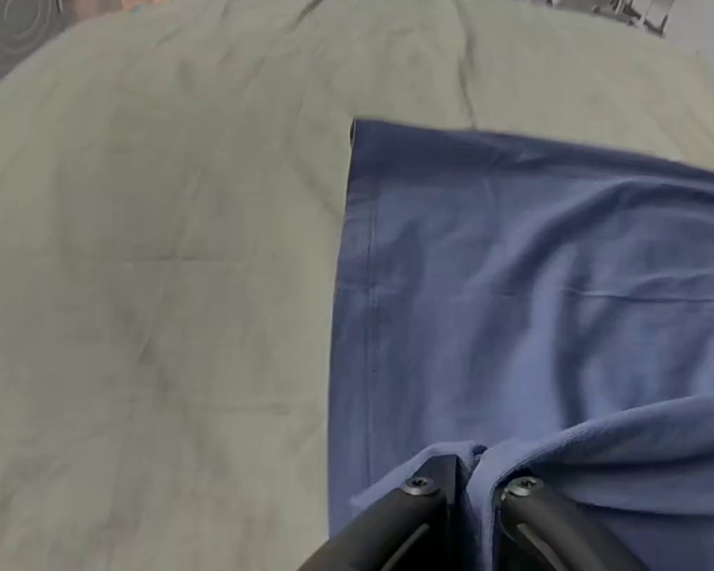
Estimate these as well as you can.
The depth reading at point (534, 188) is 24.8 cm.
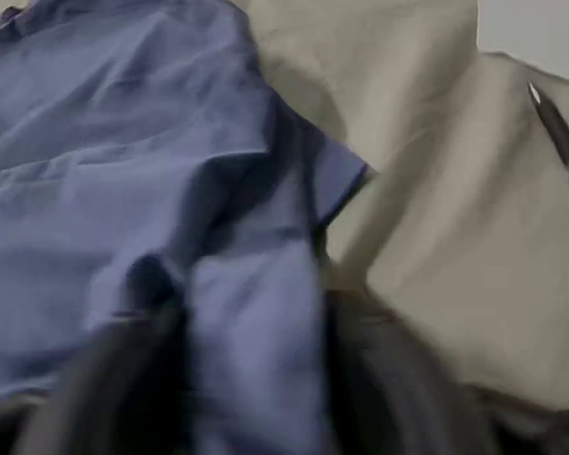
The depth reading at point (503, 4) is 20.5 cm.
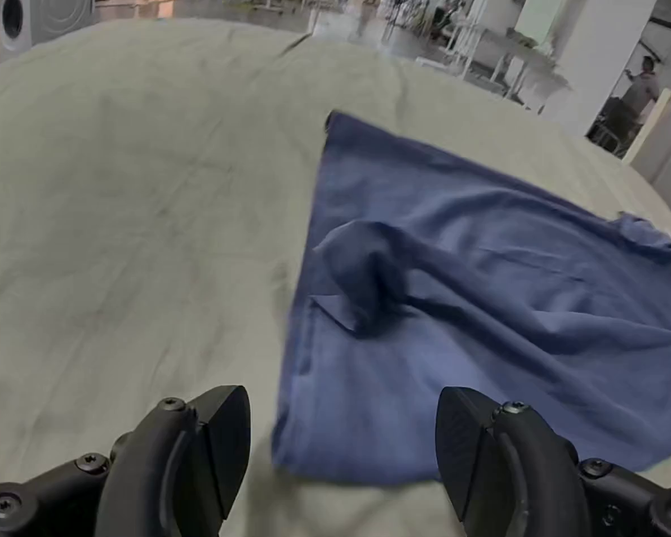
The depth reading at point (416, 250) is 19.5 cm.
